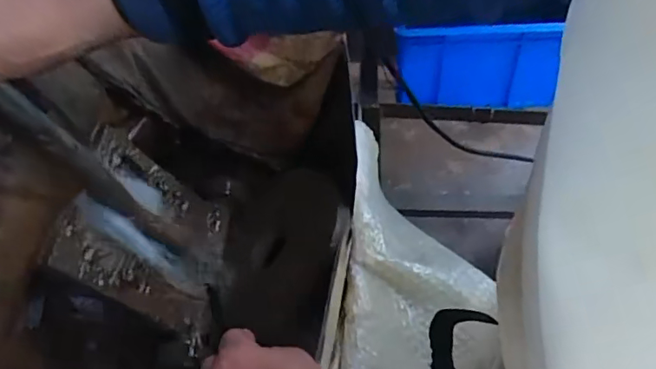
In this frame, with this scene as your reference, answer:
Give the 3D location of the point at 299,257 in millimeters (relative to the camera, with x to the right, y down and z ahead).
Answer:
(-28, 72, 519)

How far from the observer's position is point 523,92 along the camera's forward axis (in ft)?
2.509

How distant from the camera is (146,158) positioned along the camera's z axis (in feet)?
1.759

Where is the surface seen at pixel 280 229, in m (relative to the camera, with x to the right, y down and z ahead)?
(-0.048, 0.046, 0.532)

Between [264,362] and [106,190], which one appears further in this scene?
[106,190]

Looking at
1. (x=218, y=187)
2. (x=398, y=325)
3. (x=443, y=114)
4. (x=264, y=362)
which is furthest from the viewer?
(x=443, y=114)

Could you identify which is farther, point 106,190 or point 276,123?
point 276,123

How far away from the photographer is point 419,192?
151.3 cm

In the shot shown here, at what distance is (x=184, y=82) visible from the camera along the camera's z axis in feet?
2.052

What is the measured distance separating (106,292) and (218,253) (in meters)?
0.141

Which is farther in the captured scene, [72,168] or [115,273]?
[115,273]

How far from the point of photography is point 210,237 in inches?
23.10

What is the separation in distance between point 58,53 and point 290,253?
11.30 inches

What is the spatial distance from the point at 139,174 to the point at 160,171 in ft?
0.082

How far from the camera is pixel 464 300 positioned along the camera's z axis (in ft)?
1.848

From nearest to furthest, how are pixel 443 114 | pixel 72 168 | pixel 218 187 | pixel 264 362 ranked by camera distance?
pixel 264 362 < pixel 72 168 < pixel 218 187 < pixel 443 114

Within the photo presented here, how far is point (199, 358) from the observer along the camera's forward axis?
490mm

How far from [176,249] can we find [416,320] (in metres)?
0.254

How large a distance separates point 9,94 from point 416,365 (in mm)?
415

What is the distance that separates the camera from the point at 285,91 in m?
0.617

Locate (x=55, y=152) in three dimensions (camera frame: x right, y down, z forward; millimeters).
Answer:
(-208, -25, 405)

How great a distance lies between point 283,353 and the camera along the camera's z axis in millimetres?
326

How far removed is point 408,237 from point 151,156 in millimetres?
303
